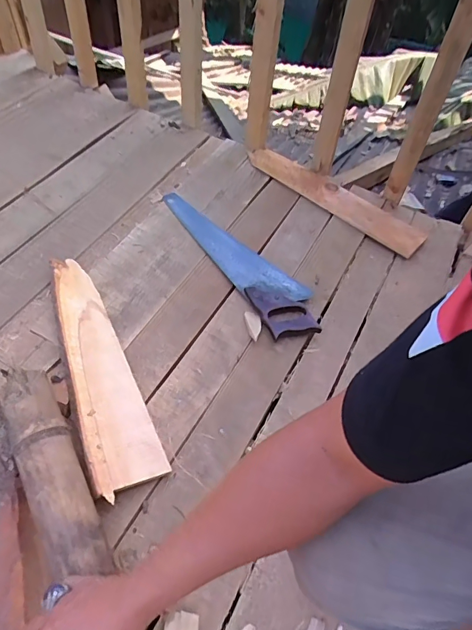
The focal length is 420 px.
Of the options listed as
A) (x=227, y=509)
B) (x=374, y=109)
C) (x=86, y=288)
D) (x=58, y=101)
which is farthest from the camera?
(x=374, y=109)

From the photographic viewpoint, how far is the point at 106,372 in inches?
28.19

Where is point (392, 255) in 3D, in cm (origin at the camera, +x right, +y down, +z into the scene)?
(35.0, -13.2, 93.5)

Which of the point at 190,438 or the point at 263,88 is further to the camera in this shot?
the point at 263,88

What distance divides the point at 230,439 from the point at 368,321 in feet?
1.24

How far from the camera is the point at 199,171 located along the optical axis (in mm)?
1080

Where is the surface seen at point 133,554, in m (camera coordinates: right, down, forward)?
(-0.140, 0.328, 0.572)

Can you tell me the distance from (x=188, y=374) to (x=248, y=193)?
492 mm

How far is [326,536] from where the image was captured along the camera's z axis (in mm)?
346

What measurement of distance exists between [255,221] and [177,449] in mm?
576

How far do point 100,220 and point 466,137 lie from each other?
2.17 metres

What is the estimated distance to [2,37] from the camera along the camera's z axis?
1439 mm

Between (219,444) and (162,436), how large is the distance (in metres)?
0.09

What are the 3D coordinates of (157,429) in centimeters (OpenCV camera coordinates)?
(-12.7, 18.4, 67.7)

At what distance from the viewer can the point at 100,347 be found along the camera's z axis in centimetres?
75.1

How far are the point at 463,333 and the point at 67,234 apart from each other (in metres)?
0.90

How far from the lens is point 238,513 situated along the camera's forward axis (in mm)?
333

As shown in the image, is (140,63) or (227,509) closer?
(227,509)

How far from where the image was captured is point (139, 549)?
576 mm

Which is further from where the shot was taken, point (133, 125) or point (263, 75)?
point (133, 125)

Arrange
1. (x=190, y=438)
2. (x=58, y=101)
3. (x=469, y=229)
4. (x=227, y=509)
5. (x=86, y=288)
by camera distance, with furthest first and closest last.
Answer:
(x=58, y=101) > (x=469, y=229) > (x=86, y=288) > (x=190, y=438) > (x=227, y=509)

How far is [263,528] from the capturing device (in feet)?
1.09

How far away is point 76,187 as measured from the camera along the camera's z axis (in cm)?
104.0
